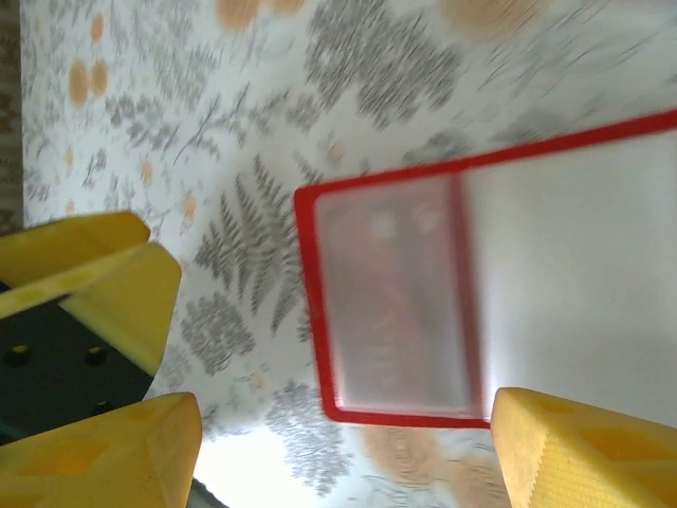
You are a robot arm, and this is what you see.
distance camera to point (560, 143): 141 millimeters
distant one of point (645, 213), point (614, 427): point (645, 213)
point (169, 418) distance from lens: 79 millimeters
farther from lens, point (6, 334) or point (156, 221): point (156, 221)
estimated depth of point (589, 423): 72 millimeters
point (156, 221) distance from point (169, 418): 251 millimeters
straight-line distance point (614, 427) to point (645, 213): 85 millimeters
